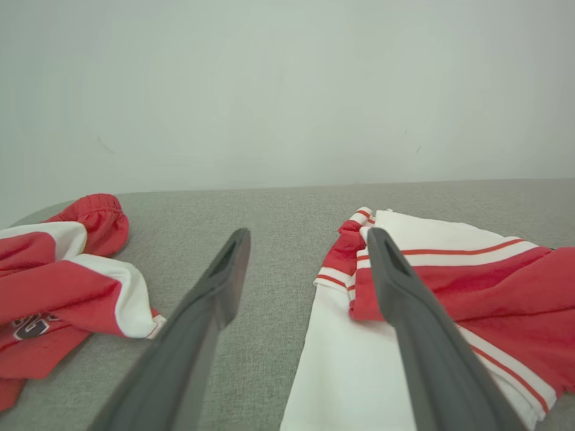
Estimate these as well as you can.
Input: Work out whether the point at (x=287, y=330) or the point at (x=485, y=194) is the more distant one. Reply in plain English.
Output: Comparing the point at (x=287, y=330) with the point at (x=485, y=194), the object at greater depth is the point at (x=485, y=194).
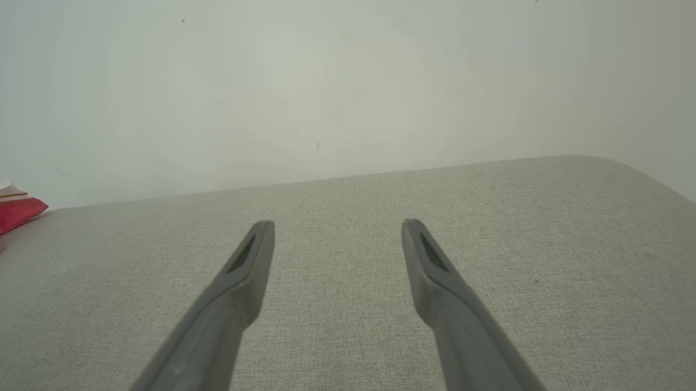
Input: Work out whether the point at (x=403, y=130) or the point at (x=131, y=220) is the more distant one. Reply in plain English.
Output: Comparing the point at (x=403, y=130) with the point at (x=131, y=220), the object at greater depth is the point at (x=403, y=130).
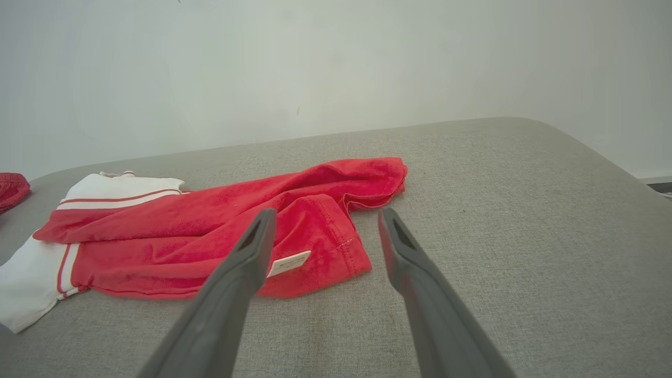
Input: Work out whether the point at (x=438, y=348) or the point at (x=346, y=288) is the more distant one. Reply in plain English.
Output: Comparing the point at (x=438, y=348) with the point at (x=346, y=288), the object at greater depth is the point at (x=346, y=288).
